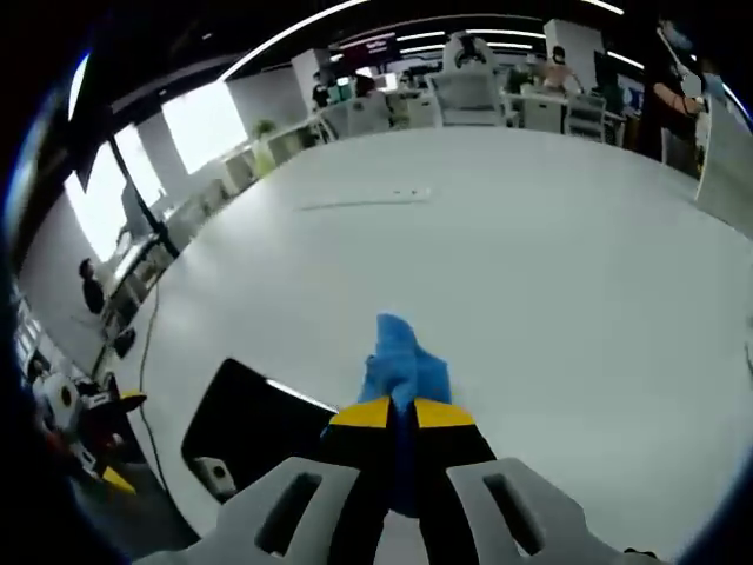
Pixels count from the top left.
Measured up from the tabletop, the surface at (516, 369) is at 0.0 cm.
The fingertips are 7.5 cm off the tabletop.
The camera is 20.6 cm above the tabletop.
